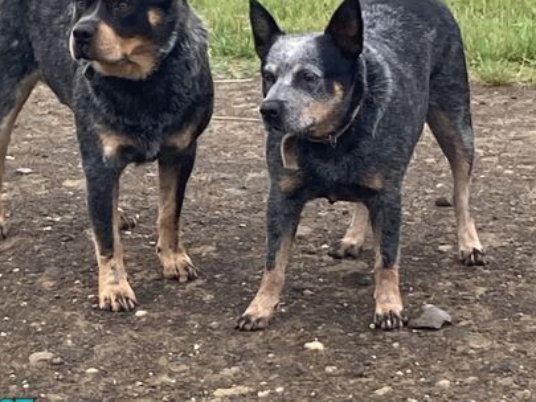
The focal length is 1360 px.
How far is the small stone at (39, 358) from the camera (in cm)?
484.4
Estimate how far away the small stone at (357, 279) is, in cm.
539.8
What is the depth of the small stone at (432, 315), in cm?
492.6
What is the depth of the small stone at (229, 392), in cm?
453.9
